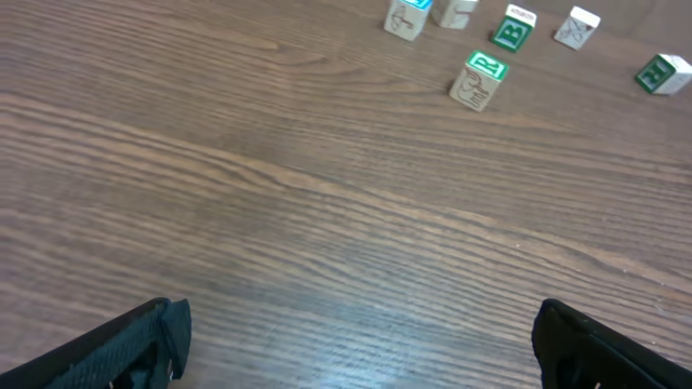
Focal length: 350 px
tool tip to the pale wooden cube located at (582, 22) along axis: 35.3 centimeters
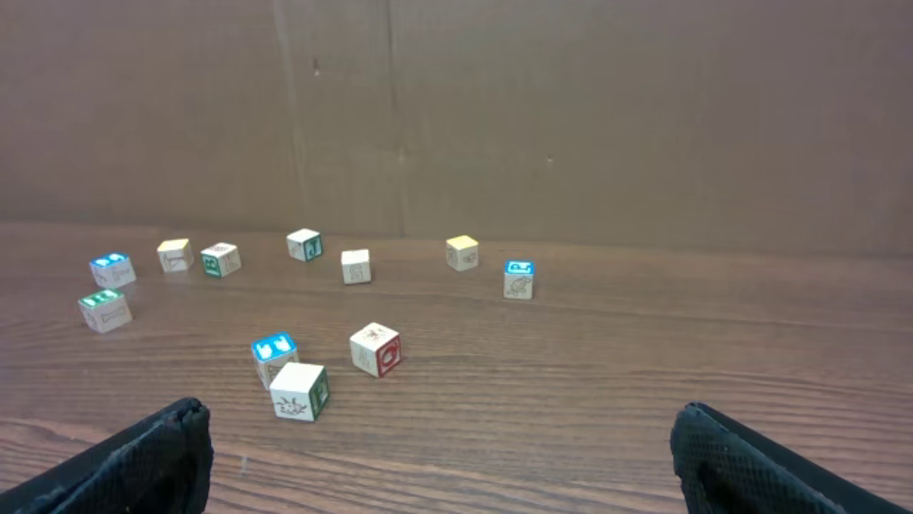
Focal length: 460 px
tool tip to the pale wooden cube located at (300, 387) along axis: 19.1 centimeters
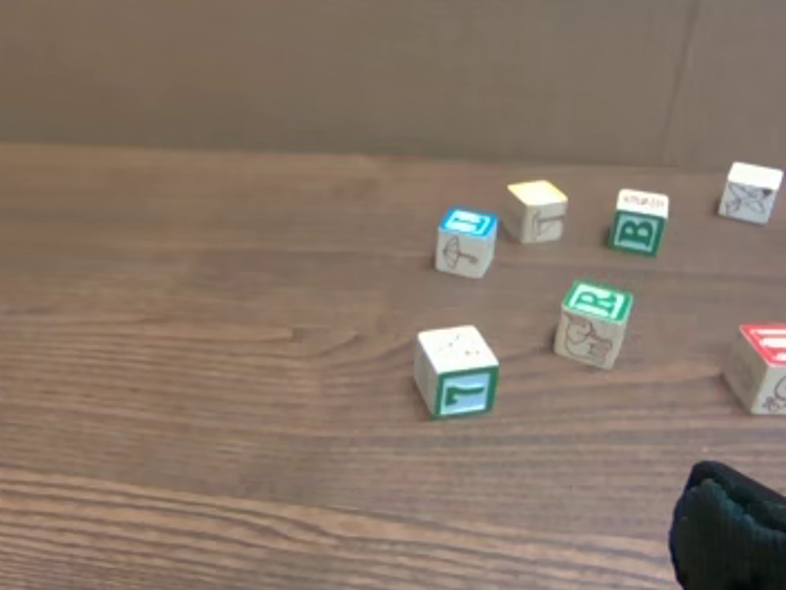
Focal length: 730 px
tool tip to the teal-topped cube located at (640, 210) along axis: 35.2 centimeters
